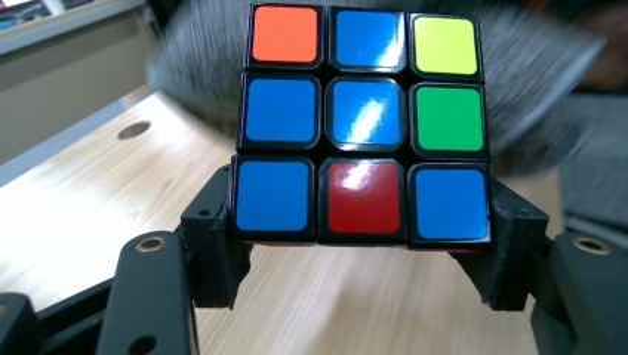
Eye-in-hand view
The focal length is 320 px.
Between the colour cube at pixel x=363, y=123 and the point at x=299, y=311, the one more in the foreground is the colour cube at pixel x=363, y=123.
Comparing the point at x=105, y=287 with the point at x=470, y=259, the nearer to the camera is the point at x=105, y=287.
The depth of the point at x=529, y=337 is 6.5 inches.
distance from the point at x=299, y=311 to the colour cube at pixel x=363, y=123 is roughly 6.2 inches
